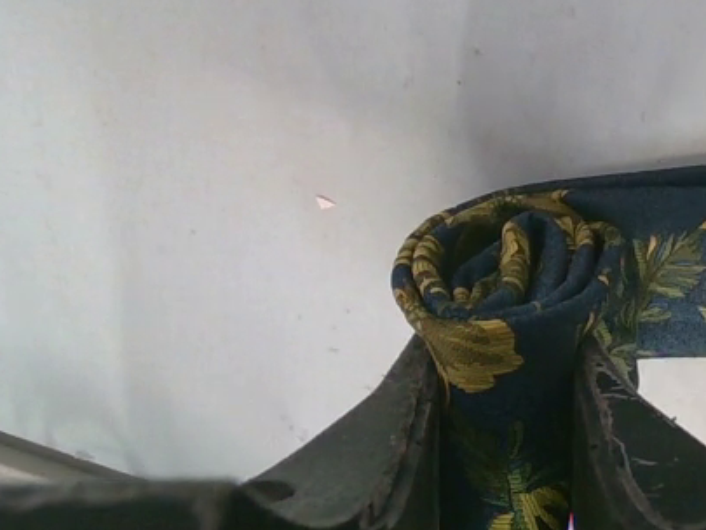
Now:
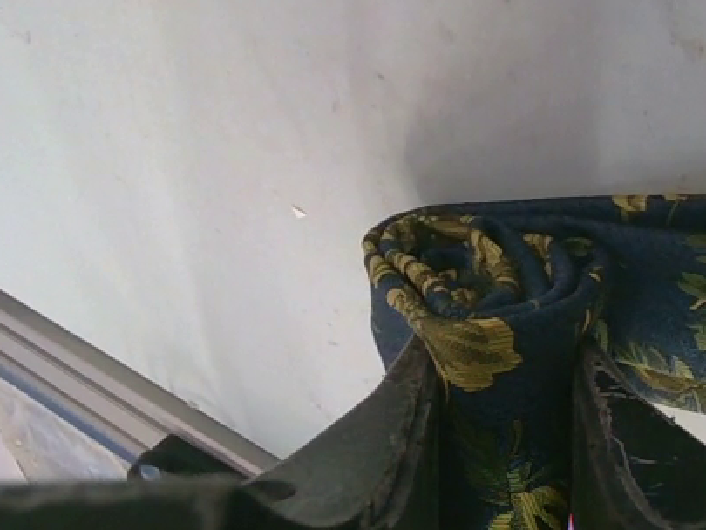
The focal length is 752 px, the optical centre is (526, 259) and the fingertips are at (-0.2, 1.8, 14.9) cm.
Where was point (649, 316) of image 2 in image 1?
out of view
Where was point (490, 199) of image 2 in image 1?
[587, 174]
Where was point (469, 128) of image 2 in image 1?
[574, 103]
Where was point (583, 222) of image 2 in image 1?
[687, 190]
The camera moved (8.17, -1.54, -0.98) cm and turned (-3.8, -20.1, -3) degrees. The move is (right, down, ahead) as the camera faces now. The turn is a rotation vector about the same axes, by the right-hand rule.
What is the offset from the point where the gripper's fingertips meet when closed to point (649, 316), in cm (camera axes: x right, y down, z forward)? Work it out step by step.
Same point in image 1: out of view, so can't triangulate
Depth by eye ≈ 14.7 cm
Right of the camera = (x − centre x) × depth / focal length = (649 − 526) × 14.7 / 752 = 2.4 cm
Down from the camera = (y − centre y) × depth / focal length = (316 − 259) × 14.7 / 752 = 1.1 cm
From the fingertips = (right, down, depth) − fingertips = (2.4, 1.1, 14.7) − (-0.2, 1.8, 14.9) = (2.6, -0.7, -0.2) cm
Is that point where the fingertips would close? maybe
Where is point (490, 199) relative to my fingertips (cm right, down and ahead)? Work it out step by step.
Same point in image 1: (587, 174)
Lens distortion: small
Corrected for the turn = (587, 174) rotated by (3.8, 20.1, 3) degrees = (881, 123)
Disparity in x = 881 − 490 = 391 px
Pixels from centre = 881 − 526 = 355 px
Depth = (focal length × move right − pixels from centre × move ahead) / disparity = (752 × 8.17 − 355 × (-0.98)) / 391 = (6143.84 − (-347.9)) / 391 = 6491.74 / 391 = 16.6 cm
Right of the camera = (x − centre x) × depth / focal length = (490 − 526) × 16.6 / 752 = -0.8 cm
Down from the camera = (y − centre y) × depth / focal length = (199 − 259) × 16.6 / 752 = -1.3 cm
From the fingertips = (right, down, depth) − fingertips = (-0.8, -1.3, 16.6) − (-0.2, 1.8, 14.9) = (-0.6, -3.1, 1.7) cm
Is that point where the fingertips would close? no
